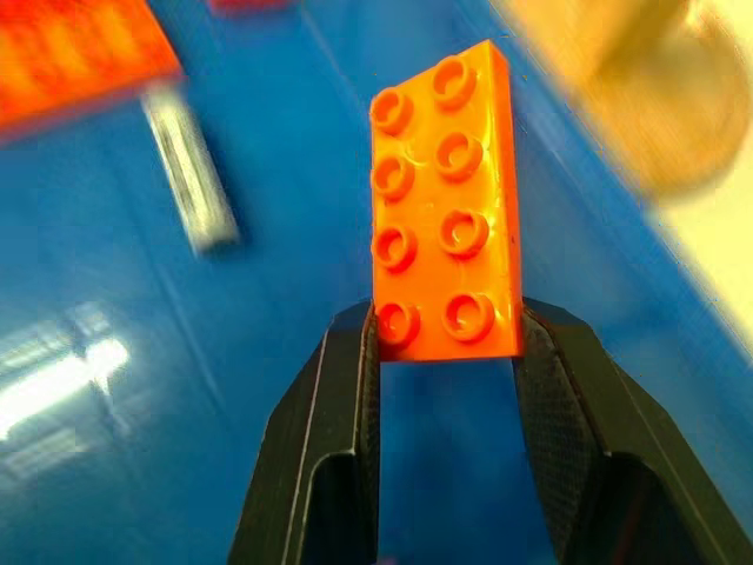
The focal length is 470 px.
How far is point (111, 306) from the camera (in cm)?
12.6
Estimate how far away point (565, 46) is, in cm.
18.8
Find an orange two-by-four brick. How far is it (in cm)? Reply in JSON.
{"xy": [446, 206], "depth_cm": 9.3}
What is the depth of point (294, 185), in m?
0.147
